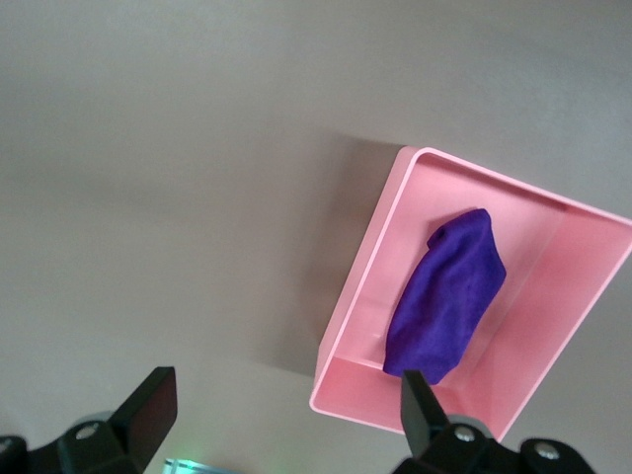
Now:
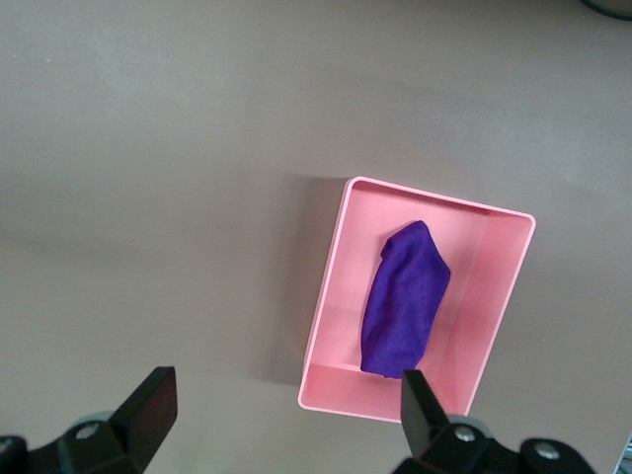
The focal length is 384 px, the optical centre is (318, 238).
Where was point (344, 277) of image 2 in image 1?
[378, 264]
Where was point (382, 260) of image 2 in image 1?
[428, 250]
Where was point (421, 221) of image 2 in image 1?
[483, 210]
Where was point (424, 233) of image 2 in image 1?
[485, 224]
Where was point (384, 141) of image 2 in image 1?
[456, 104]
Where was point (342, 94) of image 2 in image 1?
[413, 34]
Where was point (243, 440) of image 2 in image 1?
[240, 424]
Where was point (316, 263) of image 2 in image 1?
[348, 243]
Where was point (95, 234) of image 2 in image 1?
[87, 178]
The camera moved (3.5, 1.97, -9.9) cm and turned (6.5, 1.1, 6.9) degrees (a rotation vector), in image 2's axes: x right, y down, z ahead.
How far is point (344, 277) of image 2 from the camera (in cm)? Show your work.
Same point in image 1: (378, 264)
Lens distortion: small
Corrected for the turn = (378, 264) rotated by (-6.5, -1.1, -6.9) degrees = (377, 301)
Shift in x = 377 - 344 = 33 px
Pixels from centre = 377 - 318 = 59 px
Depth = (focal length * move right - pixels from centre * move ahead) / shift = (384 * 3.5 - 59 * (-9.9)) / 33 = (1344 - (-584.1)) / 33 = 1928.1 / 33 = 58.4 cm
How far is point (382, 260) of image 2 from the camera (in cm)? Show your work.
Same point in image 1: (428, 250)
Lens distortion: small
Corrected for the turn = (428, 250) rotated by (-6.5, -1.1, -6.9) degrees = (424, 281)
Shift in x = 424 - 382 = 42 px
Pixels from centre = 424 - 318 = 106 px
Depth = (focal length * move right - pixels from centre * move ahead) / shift = (384 * 3.5 - 106 * (-9.9)) / 42 = (1344 - (-1049.4)) / 42 = 2393.4 / 42 = 57.0 cm
